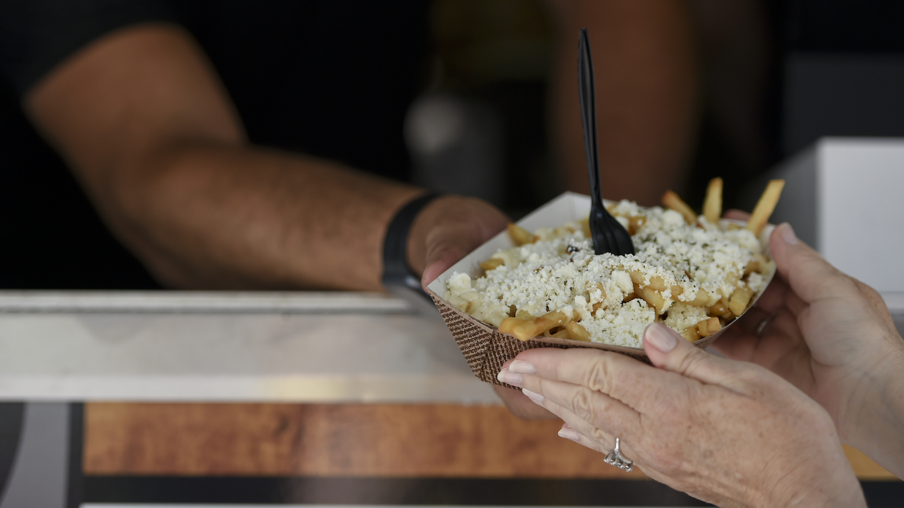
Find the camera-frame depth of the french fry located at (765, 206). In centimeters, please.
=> Roughly 35.4 cm from the viewpoint.
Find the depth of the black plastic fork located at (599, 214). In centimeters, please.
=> Roughly 32.9 cm from the viewpoint.
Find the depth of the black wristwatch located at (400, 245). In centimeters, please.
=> Roughly 43.4 cm from the viewpoint.
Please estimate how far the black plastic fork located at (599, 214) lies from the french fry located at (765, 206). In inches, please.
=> roughly 3.9 in
